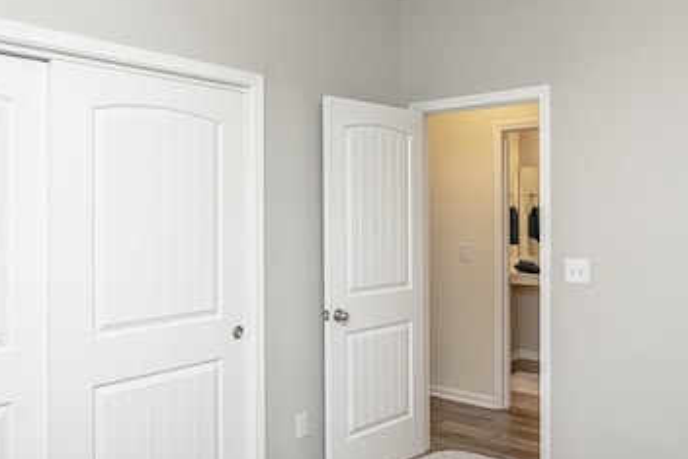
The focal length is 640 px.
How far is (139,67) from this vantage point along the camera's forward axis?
2543mm

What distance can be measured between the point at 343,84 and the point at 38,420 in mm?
2155

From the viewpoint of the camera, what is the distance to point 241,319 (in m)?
2.94

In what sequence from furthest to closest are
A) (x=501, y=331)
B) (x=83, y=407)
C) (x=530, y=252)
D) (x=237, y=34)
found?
(x=530, y=252) > (x=501, y=331) > (x=237, y=34) > (x=83, y=407)

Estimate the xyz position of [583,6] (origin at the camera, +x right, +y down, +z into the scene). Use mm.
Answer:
(1188, -1103, 3107)

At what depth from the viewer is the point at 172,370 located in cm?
268

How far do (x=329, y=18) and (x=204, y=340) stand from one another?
70.2 inches

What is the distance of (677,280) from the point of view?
2.84m

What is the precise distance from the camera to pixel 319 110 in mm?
3289

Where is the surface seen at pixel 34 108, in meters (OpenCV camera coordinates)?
(-1.09, -0.43, 2.29)

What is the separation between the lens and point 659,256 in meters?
2.89

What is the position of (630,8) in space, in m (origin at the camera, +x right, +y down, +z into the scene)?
(1.36, -1.05, 2.97)

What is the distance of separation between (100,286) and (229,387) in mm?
787

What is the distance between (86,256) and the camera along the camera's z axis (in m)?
2.40

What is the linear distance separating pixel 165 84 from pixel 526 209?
4606 millimetres

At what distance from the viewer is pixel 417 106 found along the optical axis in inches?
148

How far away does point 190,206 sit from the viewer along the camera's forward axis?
8.93 feet

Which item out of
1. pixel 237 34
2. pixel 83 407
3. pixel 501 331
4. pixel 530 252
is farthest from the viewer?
pixel 530 252

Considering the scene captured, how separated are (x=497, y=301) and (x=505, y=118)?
137 centimetres

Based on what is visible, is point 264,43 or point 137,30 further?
point 264,43

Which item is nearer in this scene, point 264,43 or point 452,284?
point 264,43

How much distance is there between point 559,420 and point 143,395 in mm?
2027
